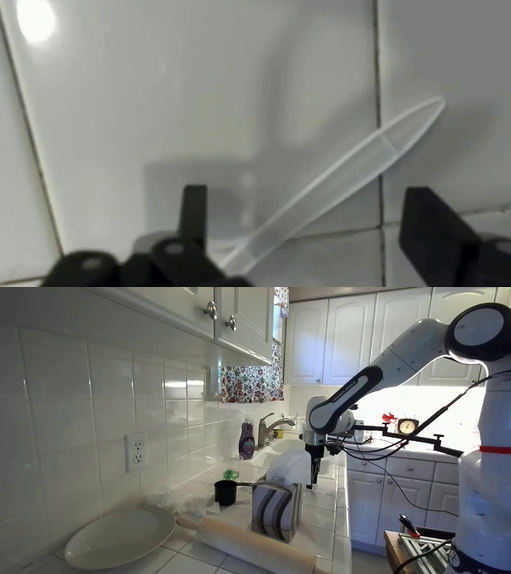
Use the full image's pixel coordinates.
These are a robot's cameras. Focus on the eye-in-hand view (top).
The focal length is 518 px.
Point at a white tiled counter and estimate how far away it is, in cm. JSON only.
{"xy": [155, 79], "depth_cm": 15.9}
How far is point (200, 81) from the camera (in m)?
0.160
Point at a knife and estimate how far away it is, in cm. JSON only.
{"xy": [335, 190], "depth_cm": 17.5}
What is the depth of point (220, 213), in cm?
17.5
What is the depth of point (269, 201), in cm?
17.4
